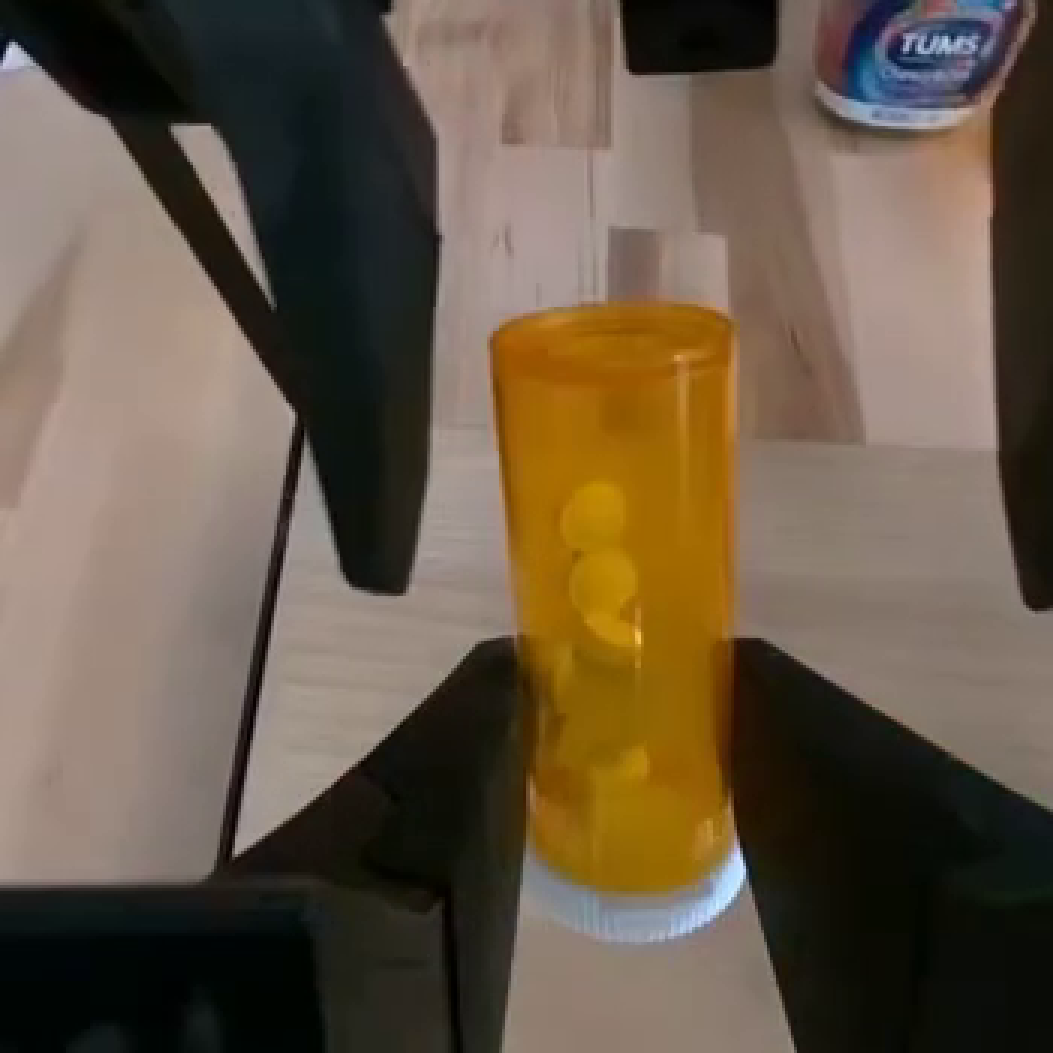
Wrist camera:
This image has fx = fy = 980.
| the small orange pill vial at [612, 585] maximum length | 7 cm |
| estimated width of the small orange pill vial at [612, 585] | 2 cm |
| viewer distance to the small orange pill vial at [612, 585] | 9 cm |
